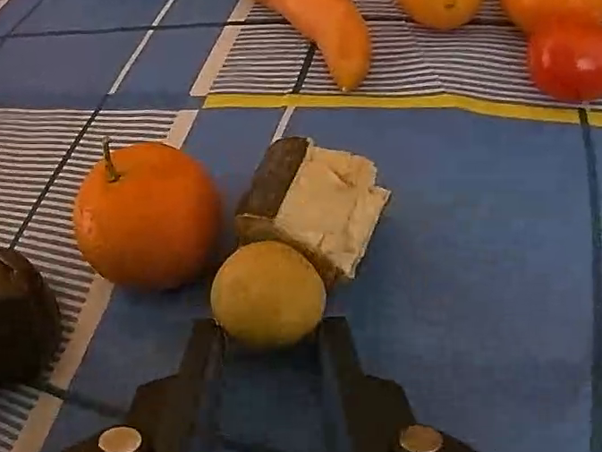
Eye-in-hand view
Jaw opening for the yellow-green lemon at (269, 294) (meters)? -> ~0.024m
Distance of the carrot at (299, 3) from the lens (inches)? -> ~7.4in
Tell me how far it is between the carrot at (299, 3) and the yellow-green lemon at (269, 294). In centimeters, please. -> ~11.8cm
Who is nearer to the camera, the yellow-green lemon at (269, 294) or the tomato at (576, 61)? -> the yellow-green lemon
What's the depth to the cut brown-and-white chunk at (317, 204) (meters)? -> ~0.118m
